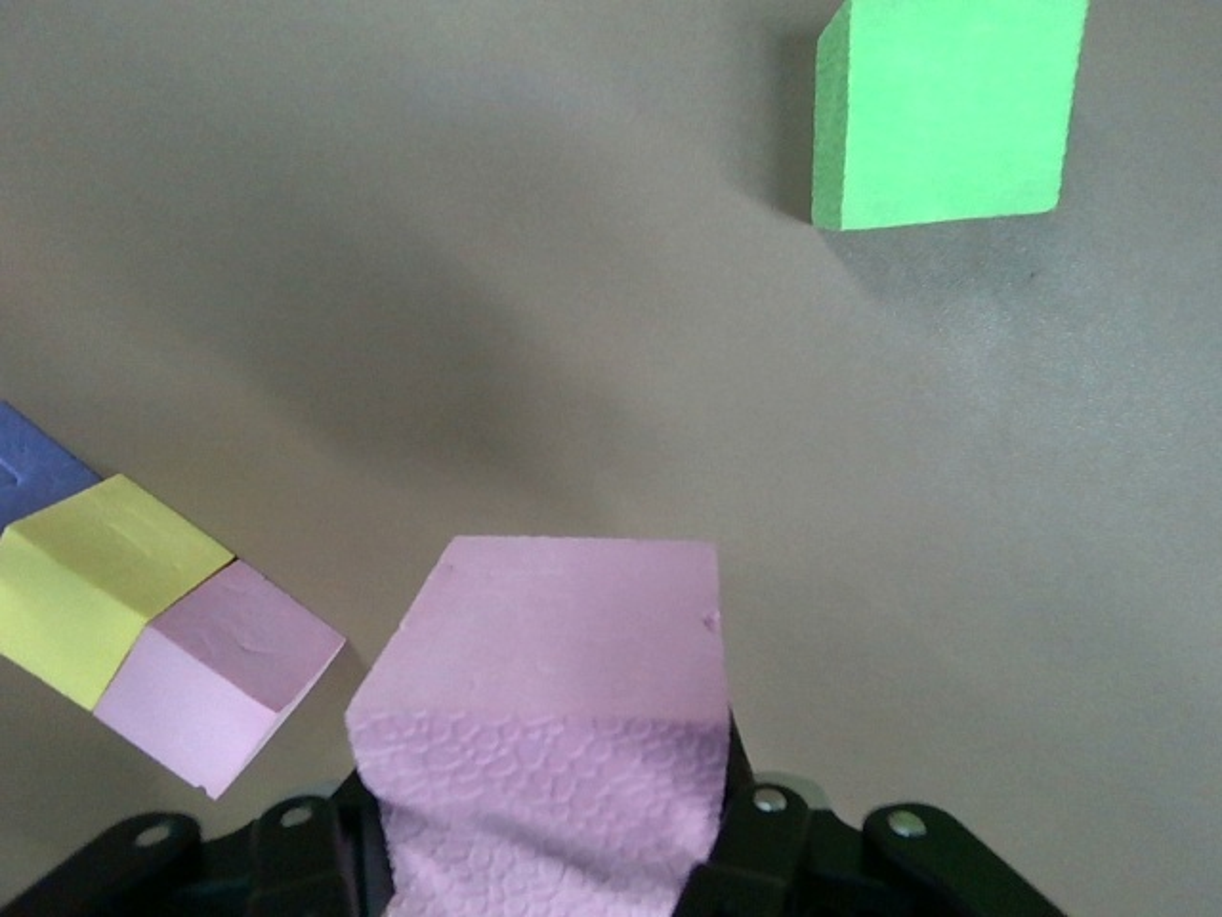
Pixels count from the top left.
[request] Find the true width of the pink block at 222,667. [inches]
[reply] 2.5 in
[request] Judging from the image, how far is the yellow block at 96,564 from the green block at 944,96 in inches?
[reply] 13.4 in
